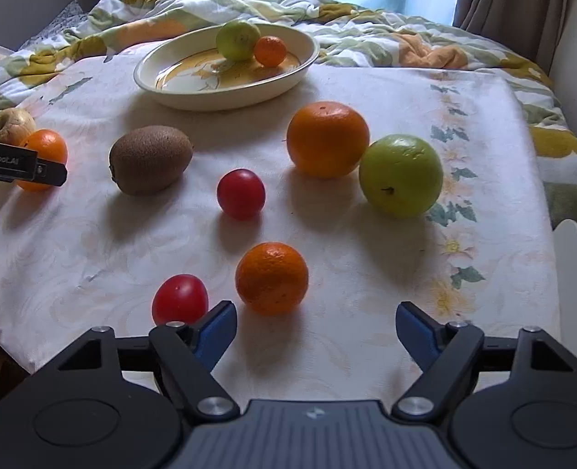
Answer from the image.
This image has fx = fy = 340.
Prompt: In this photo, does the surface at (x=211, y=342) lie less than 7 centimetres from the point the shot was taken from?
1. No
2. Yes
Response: 1

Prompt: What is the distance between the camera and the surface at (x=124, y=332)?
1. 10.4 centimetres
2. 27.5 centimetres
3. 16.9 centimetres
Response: 3

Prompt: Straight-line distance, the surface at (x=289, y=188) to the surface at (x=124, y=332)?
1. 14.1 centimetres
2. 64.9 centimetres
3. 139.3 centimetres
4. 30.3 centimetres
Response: 1

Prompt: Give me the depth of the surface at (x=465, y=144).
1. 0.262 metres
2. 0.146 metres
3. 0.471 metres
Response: 1

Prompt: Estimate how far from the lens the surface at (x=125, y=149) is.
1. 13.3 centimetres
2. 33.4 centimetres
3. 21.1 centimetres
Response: 3

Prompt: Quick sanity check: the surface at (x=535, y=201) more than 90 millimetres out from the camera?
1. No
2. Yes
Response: 2

